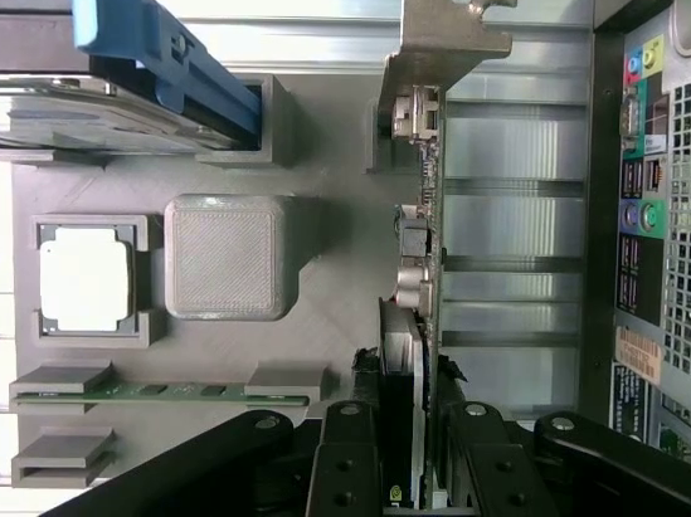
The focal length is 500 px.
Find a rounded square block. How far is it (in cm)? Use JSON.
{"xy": [223, 257], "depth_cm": 11.0}
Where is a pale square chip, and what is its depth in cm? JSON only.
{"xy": [86, 279], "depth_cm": 23.5}
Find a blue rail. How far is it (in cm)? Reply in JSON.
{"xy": [168, 45], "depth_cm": 11.5}
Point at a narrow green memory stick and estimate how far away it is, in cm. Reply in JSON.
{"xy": [168, 391], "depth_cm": 23.9}
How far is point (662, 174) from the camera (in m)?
0.204
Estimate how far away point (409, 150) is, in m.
0.237
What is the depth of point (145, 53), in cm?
10.3
